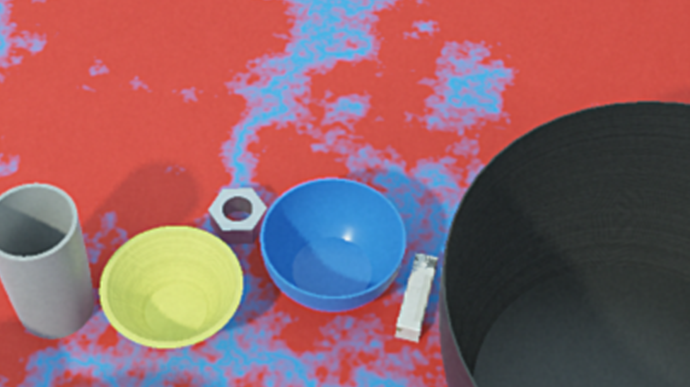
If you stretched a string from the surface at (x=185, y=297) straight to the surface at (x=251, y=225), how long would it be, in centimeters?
6.2
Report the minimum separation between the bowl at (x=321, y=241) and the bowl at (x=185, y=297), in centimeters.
1.5
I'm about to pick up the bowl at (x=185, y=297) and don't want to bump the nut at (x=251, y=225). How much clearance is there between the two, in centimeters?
2.6
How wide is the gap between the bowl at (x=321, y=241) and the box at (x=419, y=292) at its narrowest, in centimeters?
1.2
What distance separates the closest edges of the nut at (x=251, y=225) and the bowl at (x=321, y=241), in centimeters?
1.6
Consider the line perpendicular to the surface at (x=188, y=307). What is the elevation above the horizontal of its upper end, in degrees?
90
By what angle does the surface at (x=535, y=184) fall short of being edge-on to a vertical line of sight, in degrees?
8
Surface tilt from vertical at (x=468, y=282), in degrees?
16
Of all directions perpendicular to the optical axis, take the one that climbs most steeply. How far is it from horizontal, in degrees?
36
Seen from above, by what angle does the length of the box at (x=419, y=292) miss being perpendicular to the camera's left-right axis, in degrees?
12
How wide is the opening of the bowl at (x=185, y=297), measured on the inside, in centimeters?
7.7
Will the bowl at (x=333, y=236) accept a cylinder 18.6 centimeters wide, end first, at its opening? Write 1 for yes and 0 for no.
0
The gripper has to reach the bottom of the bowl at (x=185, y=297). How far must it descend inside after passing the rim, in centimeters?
3.0
